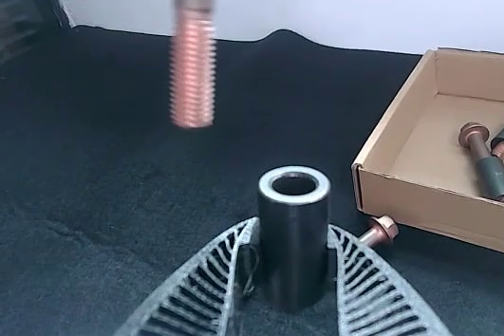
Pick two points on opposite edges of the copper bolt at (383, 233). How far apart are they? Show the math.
Actual span ≈ 1.4 cm
Endpoints: (370, 226), (392, 239)
Apparent span = √((392 - 370)² + (239 - 226)²) = 26 px
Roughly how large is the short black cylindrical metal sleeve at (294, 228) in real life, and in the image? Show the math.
Actual span ≈ 4.3 cm
Endpoints: (294, 166), (294, 310)
Apparent span = 310 - 166 = 144 px
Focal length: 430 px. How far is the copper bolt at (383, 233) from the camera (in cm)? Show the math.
Distance = focal length · actual span / apparent span = 430 · 1.4 / 26 = 23.2 cm
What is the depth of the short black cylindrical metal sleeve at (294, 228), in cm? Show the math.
Distance = focal length · actual span / apparent span = 430 · 4.3 / 144 = 12.8 cm
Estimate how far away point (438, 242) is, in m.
0.254
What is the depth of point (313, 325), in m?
0.231
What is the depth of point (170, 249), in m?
0.283
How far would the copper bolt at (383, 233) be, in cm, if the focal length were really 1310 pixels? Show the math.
Distance = focal length · actual span / apparent span = 1310 · 1.4 / 26 = 70.5 cm
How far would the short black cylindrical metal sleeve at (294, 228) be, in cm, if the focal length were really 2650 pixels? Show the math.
Distance = focal length · actual span / apparent span = 2650 · 4.3 / 144 = 79.1 cm
